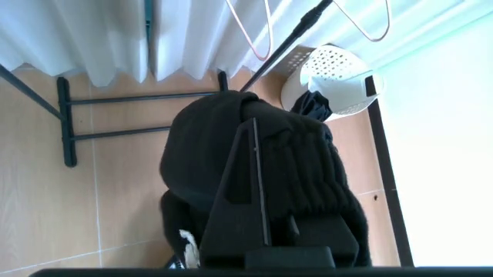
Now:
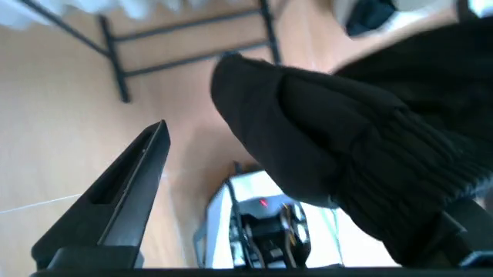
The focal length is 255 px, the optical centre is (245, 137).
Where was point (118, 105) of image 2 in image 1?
[62, 169]
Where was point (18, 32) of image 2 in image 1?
out of view
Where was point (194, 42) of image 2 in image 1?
[153, 114]
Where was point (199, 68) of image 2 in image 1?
[156, 138]
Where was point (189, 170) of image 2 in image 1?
[130, 244]
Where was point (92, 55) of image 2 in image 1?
[40, 114]
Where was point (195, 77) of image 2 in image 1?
[149, 147]
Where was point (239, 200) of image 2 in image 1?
out of view
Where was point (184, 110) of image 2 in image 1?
[134, 178]
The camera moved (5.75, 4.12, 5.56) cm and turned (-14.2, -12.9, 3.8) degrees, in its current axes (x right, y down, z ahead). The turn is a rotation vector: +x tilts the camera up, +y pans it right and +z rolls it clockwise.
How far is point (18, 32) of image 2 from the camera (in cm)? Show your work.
Same point in image 1: out of view, so can't triangulate
Estimated depth ~ 112.0 cm
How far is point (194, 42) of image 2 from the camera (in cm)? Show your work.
Same point in image 1: (153, 114)
Lens distortion: small
Corrected for the turn = (153, 114) rotated by (14.2, 12.9, -3.8) degrees = (208, 55)
Disparity in x = 208 - 194 = 14 px
Pixels from centre = 208 - 245 = -37 px
Depth = (focal length * move right - pixels from centre * move ahead) / disparity = (255 * 5.75 - (-37) * 5.56) / 14 = (1466.25 - (-205.72)) / 14 = 1671.97 / 14 = 119.4 cm
